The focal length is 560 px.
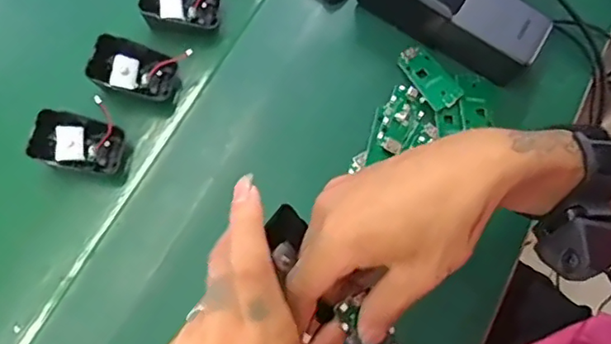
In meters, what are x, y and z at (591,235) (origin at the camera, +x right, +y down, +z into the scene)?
(0.159, 0.035, 0.318)

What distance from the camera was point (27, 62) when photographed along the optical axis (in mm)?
567

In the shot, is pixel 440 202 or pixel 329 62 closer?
pixel 440 202

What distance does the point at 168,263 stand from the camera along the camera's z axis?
43.8 cm

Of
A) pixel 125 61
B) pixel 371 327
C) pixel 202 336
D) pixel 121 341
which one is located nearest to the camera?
pixel 202 336

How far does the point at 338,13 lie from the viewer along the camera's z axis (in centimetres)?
51.8

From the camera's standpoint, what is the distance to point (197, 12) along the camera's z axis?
50.3cm

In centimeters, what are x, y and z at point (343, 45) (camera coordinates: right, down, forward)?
(3.4, -11.5, 50.5)

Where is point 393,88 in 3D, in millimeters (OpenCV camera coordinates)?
(77, -73, 492)

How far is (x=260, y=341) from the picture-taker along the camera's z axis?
0.893ft

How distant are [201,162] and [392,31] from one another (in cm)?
21.2

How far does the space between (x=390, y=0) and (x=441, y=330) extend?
0.918 ft

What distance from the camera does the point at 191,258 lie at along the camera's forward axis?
442 mm

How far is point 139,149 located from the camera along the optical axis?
48.2 cm

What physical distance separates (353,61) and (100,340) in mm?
305

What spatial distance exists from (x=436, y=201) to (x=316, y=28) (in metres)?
0.273

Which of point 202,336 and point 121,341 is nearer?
point 202,336

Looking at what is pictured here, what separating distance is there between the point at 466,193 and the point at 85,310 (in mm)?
295

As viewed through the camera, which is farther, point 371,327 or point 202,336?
point 371,327

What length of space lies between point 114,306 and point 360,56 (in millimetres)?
290

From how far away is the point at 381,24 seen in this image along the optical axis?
1.689ft

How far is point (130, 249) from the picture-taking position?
0.440 metres

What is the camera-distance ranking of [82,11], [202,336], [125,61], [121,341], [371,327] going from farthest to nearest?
[82,11] > [125,61] > [121,341] > [371,327] > [202,336]
